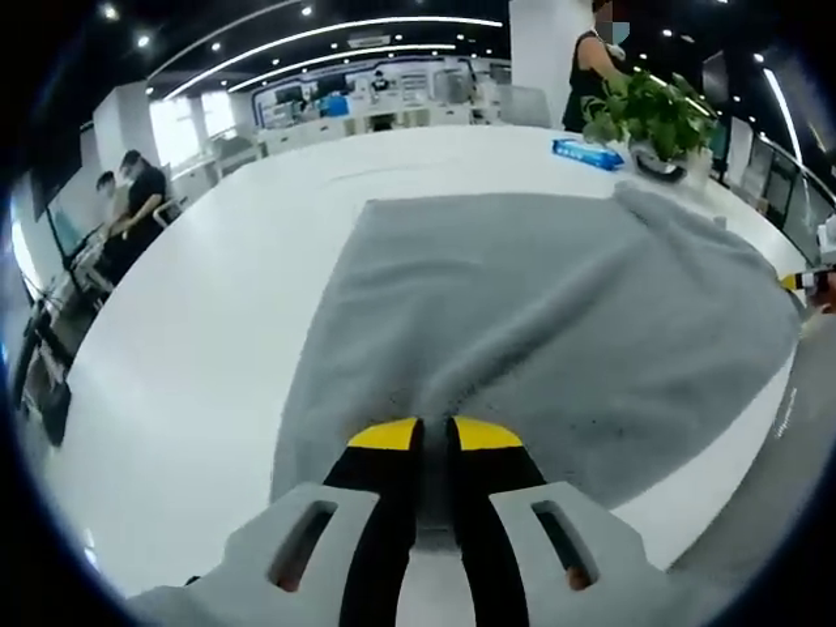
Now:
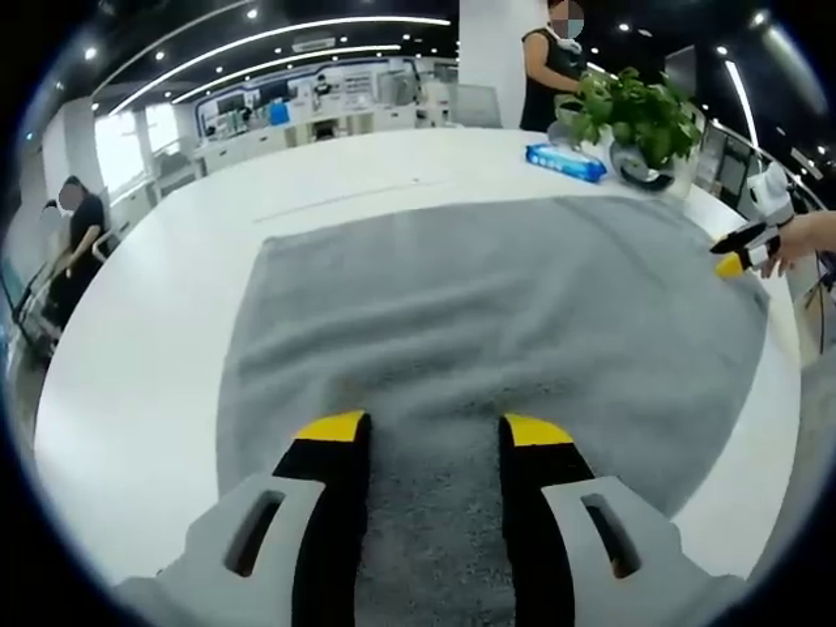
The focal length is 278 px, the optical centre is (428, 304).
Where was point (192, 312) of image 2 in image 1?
[289, 225]
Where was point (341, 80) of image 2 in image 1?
[398, 76]
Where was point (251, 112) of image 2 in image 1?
[308, 104]
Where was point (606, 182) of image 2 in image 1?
[622, 172]
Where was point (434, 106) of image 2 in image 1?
[487, 105]
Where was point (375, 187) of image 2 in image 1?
[426, 164]
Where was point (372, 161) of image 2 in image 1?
[426, 147]
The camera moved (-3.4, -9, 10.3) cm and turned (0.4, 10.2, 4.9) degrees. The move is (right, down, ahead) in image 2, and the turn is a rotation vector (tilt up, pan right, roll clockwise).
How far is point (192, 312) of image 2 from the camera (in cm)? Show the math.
Match in image 1: (289, 225)
Lens distortion: too large to triangulate
Depth: about 17.8 cm
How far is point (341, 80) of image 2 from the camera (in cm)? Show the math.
Match in image 1: (398, 76)
Lens distortion: too large to triangulate
Depth: about 383.1 cm
